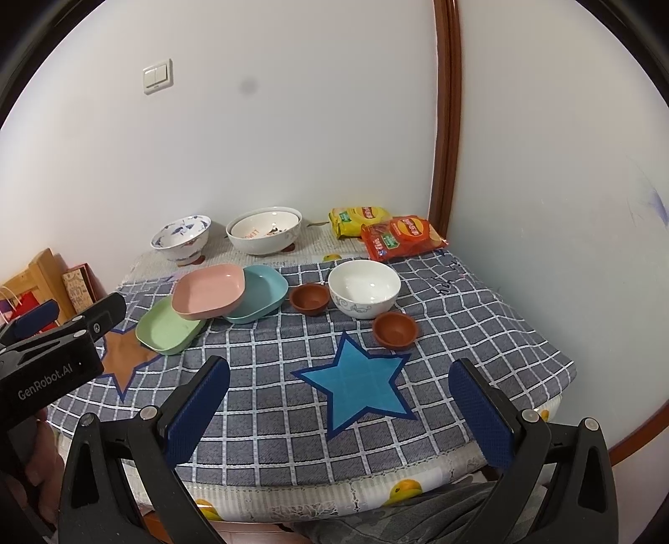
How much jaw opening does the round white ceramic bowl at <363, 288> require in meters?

0.119 m.

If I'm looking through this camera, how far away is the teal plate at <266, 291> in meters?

0.498 m.

